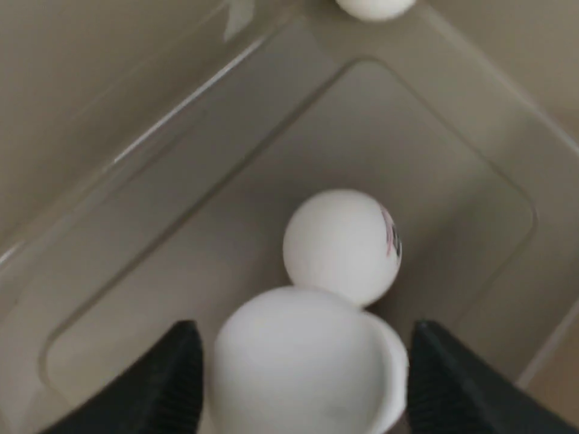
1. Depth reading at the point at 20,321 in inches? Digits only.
7.0
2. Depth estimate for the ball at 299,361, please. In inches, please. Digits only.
3.9
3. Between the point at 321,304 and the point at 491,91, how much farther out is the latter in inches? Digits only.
4.7
